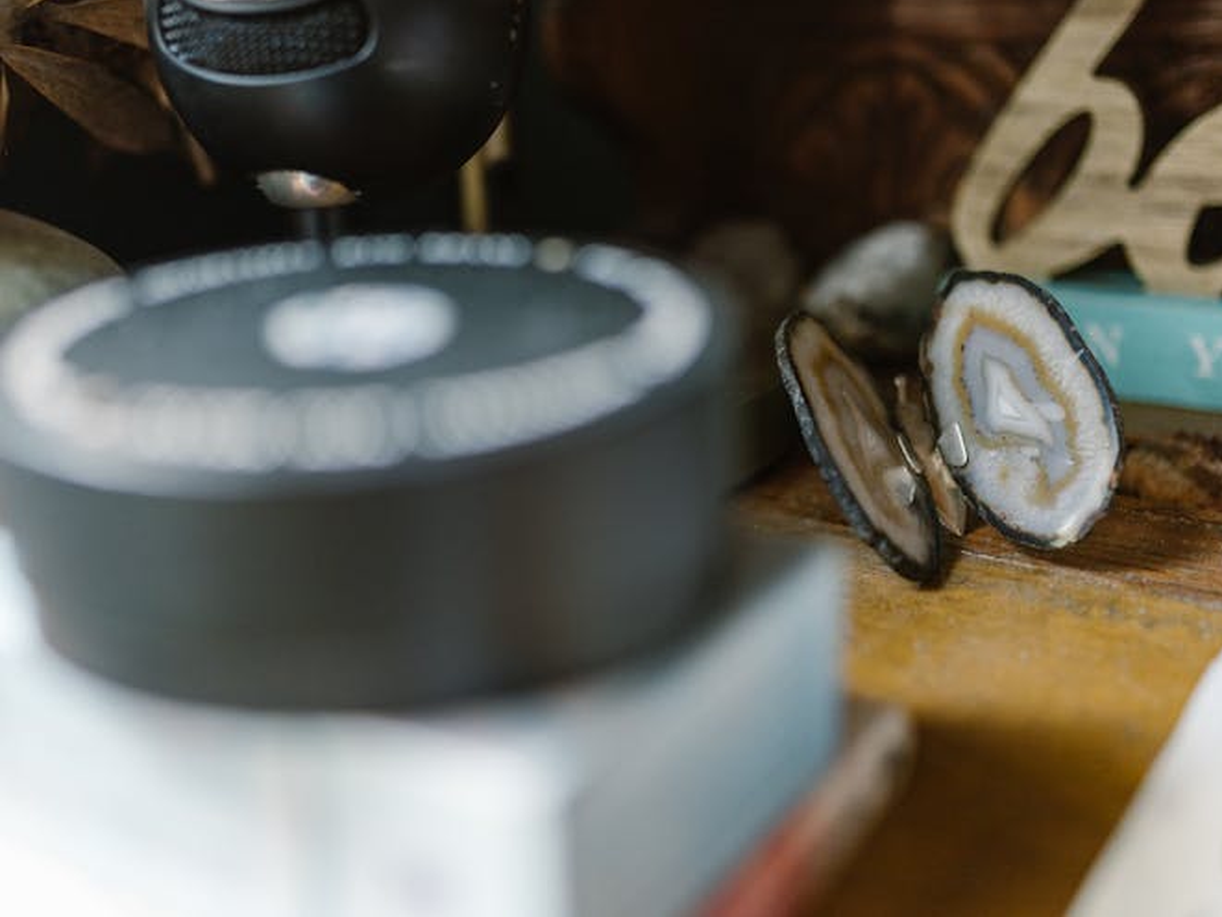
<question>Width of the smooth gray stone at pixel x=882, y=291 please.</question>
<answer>approximately 1.7 in</answer>
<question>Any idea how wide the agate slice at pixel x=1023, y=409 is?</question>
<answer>approximately 1.6 in</answer>
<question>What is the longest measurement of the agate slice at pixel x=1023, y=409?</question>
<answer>approximately 2.7 in</answer>
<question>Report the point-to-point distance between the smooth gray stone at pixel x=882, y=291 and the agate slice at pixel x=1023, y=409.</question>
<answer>approximately 4.6 in</answer>
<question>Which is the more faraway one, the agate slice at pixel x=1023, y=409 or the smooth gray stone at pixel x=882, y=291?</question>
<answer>the smooth gray stone</answer>
